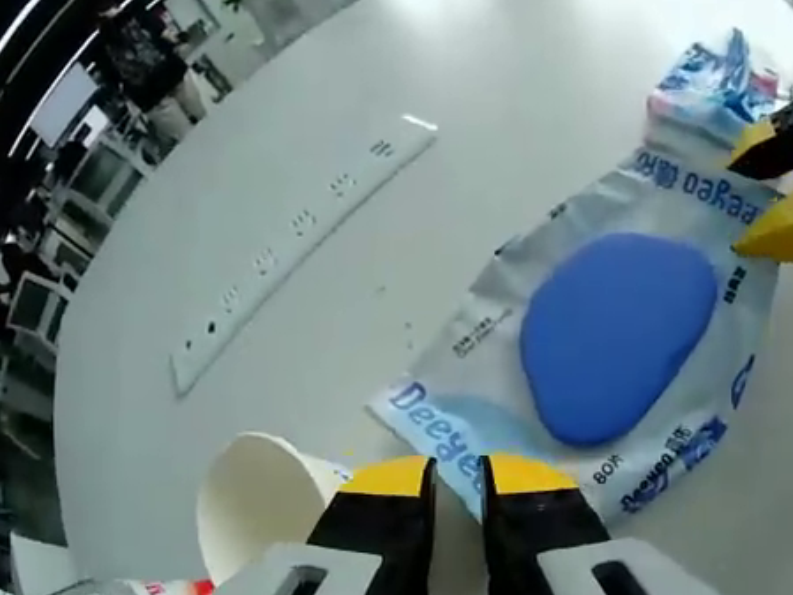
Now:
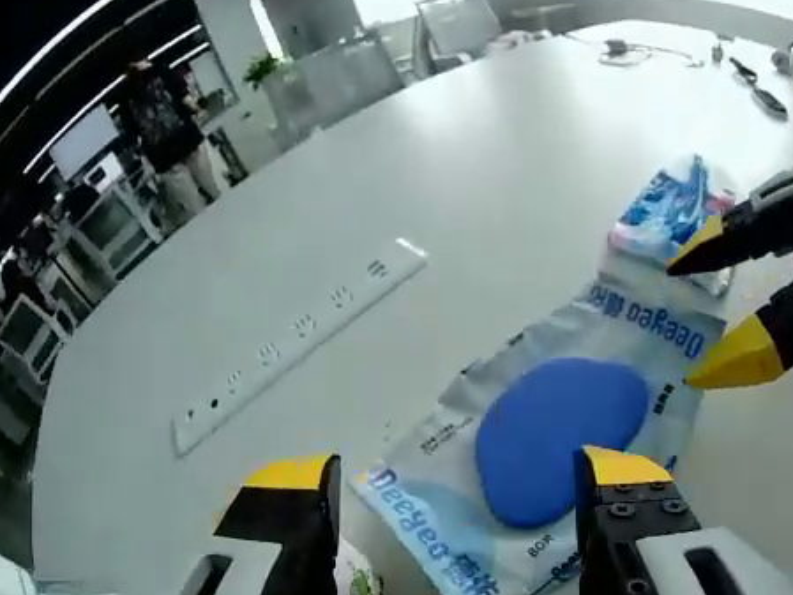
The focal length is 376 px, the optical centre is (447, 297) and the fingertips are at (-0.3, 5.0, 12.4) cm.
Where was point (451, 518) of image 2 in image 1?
[496, 438]
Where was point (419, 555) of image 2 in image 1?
[461, 490]
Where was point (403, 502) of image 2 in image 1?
[437, 423]
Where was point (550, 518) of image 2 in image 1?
[617, 432]
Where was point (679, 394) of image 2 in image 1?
[751, 279]
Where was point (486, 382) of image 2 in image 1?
[526, 262]
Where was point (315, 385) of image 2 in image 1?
[320, 289]
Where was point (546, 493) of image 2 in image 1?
[612, 403]
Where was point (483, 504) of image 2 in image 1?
[534, 418]
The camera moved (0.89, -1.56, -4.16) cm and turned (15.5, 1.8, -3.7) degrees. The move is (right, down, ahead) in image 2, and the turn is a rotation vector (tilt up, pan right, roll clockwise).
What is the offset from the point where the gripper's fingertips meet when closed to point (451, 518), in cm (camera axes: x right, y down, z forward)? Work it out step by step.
In image 1: (496, 438)
Lens distortion: too large to triangulate
Depth by eye ≈ 16.7 cm
Right of the camera ≈ 0.2 cm
Down from the camera ≈ 11.2 cm
From the fingertips = (right, down, depth) - fingertips = (0.2, 11.2, 16.7) - (-0.3, 5.0, 12.4) = (0.5, 6.2, 4.3) cm
Would the fingertips close on that exact spot? no
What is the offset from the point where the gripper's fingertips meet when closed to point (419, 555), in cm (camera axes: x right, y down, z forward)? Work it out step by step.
In image 1: (461, 490)
Lens distortion: too large to triangulate
Depth by eye ≈ 14.4 cm
Right of the camera ≈ -1.3 cm
Down from the camera ≈ 11.9 cm
From the fingertips = (right, down, depth) - fingertips = (-1.3, 11.9, 14.4) - (-0.3, 5.0, 12.4) = (-1.0, 6.9, 2.0) cm
Would the fingertips close on that exact spot? no
